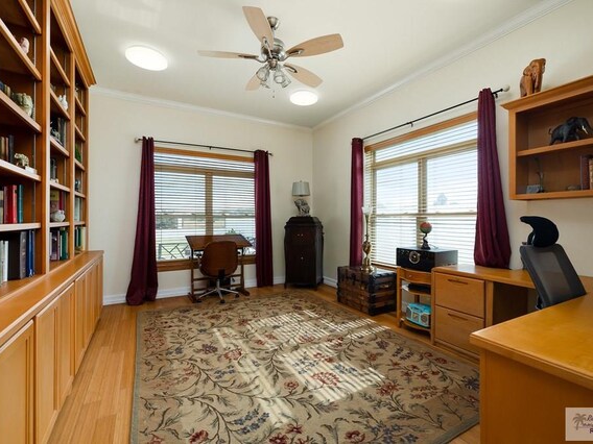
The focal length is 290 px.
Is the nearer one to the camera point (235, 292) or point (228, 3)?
point (228, 3)

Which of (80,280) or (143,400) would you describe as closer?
(143,400)

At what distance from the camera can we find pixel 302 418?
66.2 inches

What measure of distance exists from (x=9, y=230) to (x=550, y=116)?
3.81 meters

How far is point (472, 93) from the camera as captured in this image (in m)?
2.83

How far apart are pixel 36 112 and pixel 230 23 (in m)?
1.65

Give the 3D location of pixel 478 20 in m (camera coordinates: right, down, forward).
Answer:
(1.62, -1.79, 2.48)

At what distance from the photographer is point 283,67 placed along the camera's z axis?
2.71m

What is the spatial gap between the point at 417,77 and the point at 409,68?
174mm

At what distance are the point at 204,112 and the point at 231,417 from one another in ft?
13.9

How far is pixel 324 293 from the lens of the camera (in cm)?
450

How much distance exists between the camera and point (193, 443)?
1.51 m

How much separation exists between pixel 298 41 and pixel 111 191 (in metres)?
3.17

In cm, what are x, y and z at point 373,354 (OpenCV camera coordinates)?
(66, 114, 243)

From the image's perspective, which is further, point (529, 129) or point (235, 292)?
point (235, 292)

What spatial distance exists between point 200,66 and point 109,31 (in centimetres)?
87

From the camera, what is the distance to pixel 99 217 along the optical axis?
4.02 meters

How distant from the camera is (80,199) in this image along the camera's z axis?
11.7 feet

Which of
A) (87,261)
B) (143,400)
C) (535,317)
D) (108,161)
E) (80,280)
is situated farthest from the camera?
(108,161)

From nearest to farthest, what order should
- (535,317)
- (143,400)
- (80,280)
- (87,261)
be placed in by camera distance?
(535,317) → (143,400) → (80,280) → (87,261)

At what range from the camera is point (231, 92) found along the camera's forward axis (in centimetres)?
401

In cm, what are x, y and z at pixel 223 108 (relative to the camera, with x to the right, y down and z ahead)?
(-114, -180, 462)

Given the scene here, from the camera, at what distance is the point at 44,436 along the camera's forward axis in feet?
4.68
